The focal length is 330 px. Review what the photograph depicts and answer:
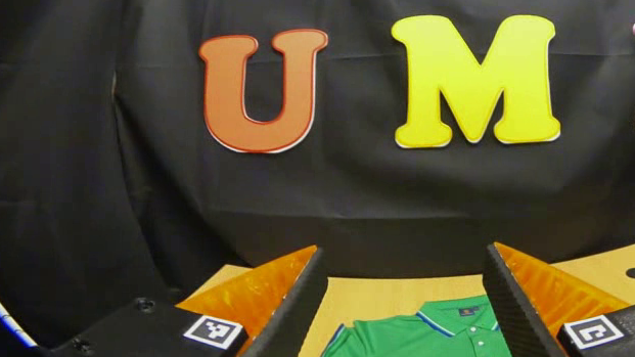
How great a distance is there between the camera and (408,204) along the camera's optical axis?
63.4 cm

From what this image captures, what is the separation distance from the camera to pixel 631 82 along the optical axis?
412 millimetres

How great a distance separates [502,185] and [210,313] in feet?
1.98

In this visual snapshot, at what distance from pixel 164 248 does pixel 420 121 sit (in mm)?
738

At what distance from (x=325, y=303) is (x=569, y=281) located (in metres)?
0.58

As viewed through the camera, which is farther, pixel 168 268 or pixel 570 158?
pixel 168 268

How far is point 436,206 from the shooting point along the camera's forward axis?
617mm

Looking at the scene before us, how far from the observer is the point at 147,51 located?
687 millimetres

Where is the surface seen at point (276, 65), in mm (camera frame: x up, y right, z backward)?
(259, -95, -650)

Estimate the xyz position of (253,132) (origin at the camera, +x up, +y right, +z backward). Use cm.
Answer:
(10.5, -14.1, -69.2)

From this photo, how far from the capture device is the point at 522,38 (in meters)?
0.48

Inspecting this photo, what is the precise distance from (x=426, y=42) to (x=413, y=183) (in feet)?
1.04

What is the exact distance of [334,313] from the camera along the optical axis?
1.905 ft

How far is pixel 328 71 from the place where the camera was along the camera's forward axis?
62.4cm

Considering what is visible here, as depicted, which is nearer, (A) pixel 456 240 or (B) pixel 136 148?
(A) pixel 456 240

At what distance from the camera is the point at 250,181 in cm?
71.7

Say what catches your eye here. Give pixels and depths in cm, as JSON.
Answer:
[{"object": "wooden table", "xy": [375, 297], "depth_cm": 62.2}]
